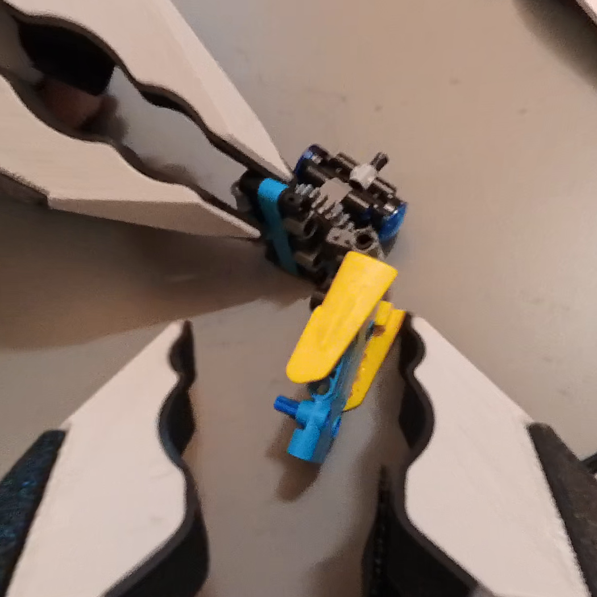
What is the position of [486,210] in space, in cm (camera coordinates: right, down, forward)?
(6.5, -2.7, 16.3)

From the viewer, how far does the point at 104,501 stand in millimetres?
71

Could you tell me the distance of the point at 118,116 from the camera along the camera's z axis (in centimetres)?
24.1

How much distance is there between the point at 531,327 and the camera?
14.3 cm

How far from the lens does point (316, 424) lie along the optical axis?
123 mm

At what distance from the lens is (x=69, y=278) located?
0.210 metres

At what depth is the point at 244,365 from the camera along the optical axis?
6.57 inches

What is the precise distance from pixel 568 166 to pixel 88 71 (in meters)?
0.162

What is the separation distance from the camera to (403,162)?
0.181 metres

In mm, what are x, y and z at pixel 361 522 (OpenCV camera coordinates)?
(20, 71, 133)

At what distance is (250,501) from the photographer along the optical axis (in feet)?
0.477

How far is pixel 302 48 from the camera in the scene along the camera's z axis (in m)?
0.219

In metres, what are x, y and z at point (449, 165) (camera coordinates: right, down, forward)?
(0.055, -0.045, 0.174)
